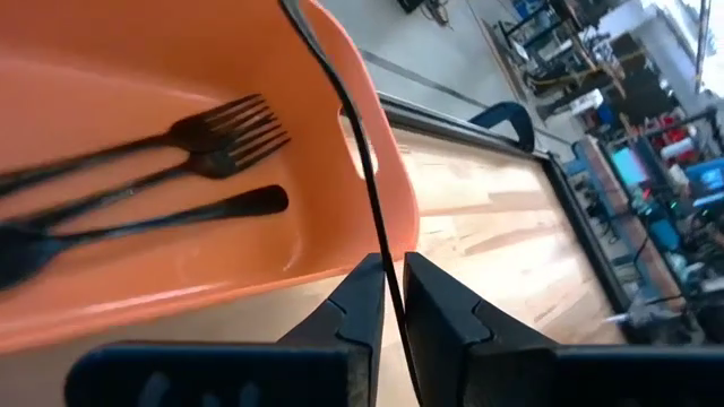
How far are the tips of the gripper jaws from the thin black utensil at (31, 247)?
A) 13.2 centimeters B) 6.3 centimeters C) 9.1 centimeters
A)
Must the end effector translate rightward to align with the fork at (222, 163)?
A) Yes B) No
B)
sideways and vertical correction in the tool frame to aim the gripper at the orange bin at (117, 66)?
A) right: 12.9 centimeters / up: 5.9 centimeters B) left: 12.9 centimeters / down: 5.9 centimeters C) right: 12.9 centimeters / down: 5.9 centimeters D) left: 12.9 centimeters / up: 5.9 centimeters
D)
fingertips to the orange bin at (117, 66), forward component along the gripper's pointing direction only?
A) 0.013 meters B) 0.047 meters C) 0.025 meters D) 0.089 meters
D)
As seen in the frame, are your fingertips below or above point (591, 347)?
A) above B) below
A)
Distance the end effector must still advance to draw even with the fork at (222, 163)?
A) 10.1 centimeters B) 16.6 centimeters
A)
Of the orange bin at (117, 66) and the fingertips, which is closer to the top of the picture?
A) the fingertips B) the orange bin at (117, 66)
B)
